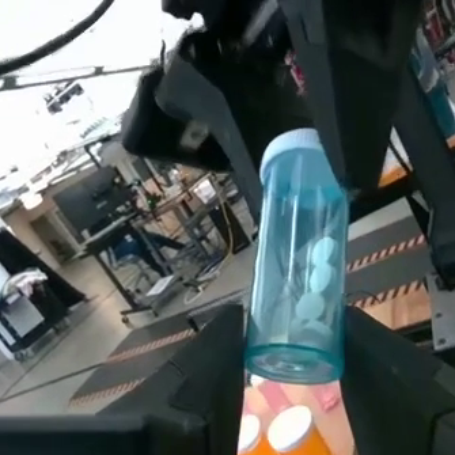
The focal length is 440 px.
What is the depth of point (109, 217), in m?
4.21
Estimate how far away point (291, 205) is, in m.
0.11
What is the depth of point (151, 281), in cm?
467.2
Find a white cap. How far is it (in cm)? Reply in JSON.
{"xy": [291, 425], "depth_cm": 40.4}
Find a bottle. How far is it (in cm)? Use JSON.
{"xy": [294, 353], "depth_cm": 9.0}
